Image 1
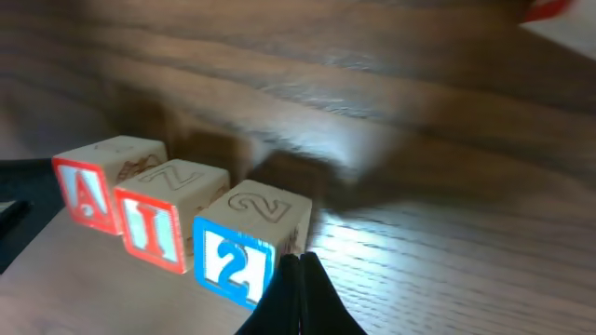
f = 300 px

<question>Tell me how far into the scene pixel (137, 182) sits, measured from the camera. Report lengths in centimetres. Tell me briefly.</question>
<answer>Looks like 10.8 centimetres.</answer>
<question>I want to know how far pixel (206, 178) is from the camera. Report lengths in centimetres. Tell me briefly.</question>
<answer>Somewhere near 11.4 centimetres.</answer>
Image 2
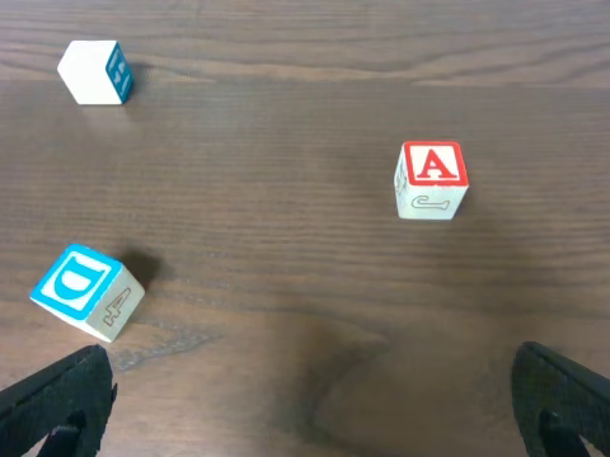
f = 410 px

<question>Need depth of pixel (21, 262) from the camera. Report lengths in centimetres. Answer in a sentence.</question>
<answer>The camera is 21.6 centimetres from pixel (21, 262).</answer>
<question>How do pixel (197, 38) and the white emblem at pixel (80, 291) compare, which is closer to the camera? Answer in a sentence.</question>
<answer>Pretty sure it's the white emblem at pixel (80, 291).</answer>
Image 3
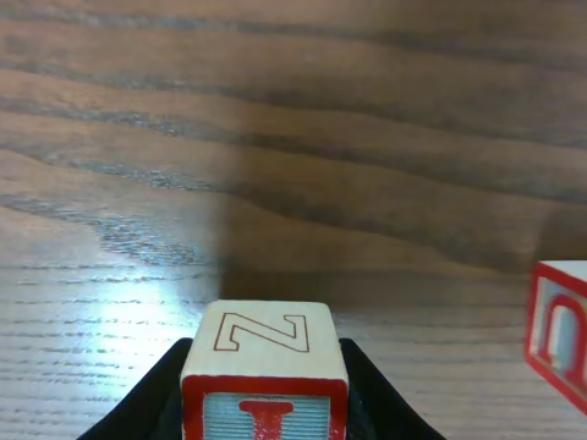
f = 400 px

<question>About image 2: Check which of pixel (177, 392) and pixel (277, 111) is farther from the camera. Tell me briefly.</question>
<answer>Pixel (277, 111).</answer>
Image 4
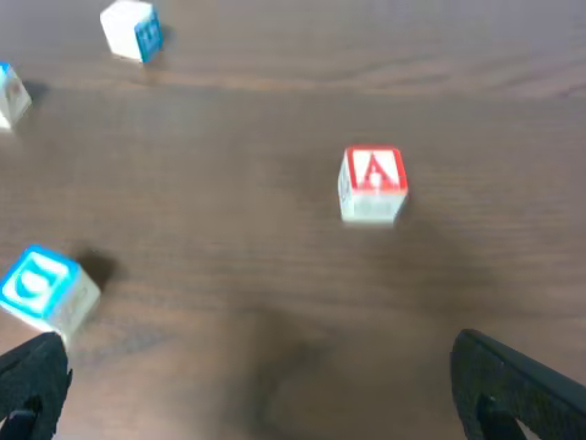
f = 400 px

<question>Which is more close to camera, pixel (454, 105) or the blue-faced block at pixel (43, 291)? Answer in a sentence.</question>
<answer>The blue-faced block at pixel (43, 291) is closest.</answer>
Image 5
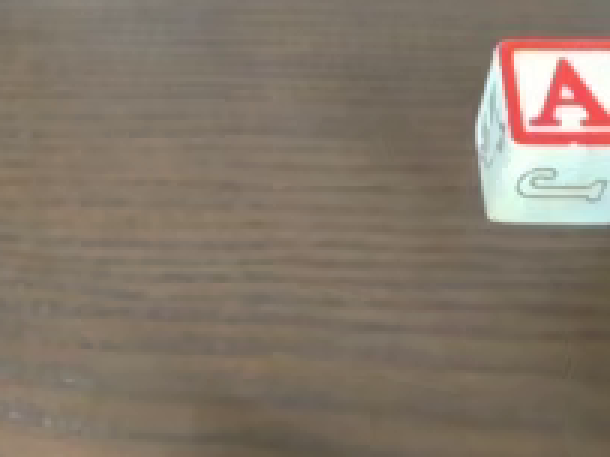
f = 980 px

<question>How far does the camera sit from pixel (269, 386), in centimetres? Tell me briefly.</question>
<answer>Estimated at 20.5 centimetres.</answer>
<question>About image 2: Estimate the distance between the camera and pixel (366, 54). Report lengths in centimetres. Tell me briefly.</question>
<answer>30.0 centimetres from the camera.</answer>
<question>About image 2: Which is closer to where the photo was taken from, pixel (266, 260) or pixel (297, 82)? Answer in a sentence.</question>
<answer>It looks like pixel (266, 260) is nearer.</answer>
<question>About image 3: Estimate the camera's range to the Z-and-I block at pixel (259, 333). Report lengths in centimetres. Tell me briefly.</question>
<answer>8.2 centimetres from the camera.</answer>
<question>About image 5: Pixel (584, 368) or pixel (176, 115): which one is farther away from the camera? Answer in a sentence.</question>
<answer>It would be pixel (176, 115).</answer>
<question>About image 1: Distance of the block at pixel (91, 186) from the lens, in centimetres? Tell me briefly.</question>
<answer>11.1 centimetres or so.</answer>
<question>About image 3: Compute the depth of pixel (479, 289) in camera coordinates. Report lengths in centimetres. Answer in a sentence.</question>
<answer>The depth is 11.2 centimetres.</answer>
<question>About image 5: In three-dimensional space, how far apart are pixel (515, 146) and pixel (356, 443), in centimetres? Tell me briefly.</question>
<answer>About 7.0 centimetres, straight-line.</answer>
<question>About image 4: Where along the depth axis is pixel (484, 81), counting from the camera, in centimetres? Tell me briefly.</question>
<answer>30.7 centimetres from the camera.</answer>
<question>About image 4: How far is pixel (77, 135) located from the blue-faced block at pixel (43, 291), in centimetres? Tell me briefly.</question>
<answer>roughly 13.2 centimetres</answer>
